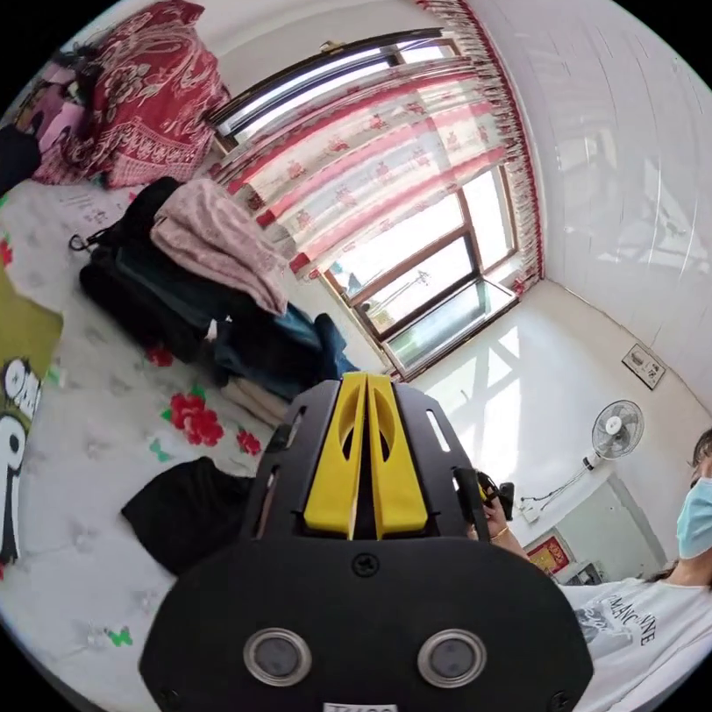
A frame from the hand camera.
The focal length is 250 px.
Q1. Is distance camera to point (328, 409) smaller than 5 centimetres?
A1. No.

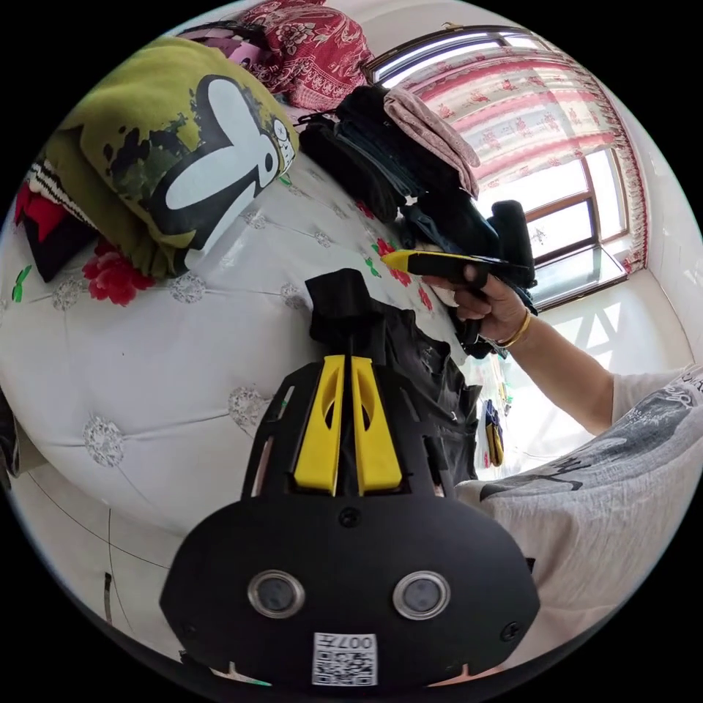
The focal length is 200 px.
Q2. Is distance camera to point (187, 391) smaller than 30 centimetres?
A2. Yes.

